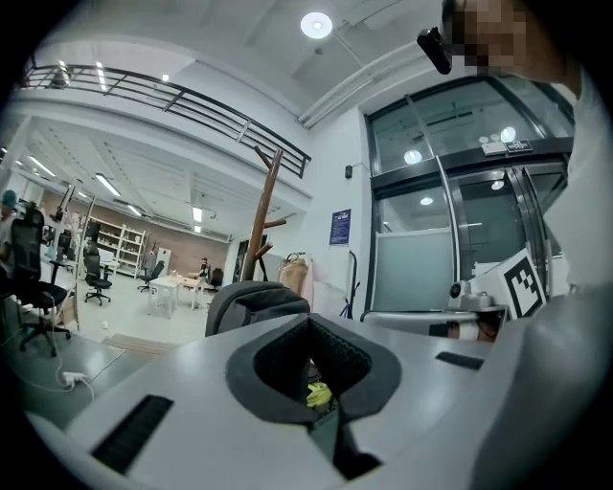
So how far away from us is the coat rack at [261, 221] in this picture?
43.9 centimetres
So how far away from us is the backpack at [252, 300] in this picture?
29.4 centimetres
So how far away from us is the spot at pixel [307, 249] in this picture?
220.3 centimetres
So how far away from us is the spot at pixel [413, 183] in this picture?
151.8 centimetres
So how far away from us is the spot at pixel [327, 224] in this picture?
200.9 centimetres
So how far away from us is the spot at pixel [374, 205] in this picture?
184.4 centimetres
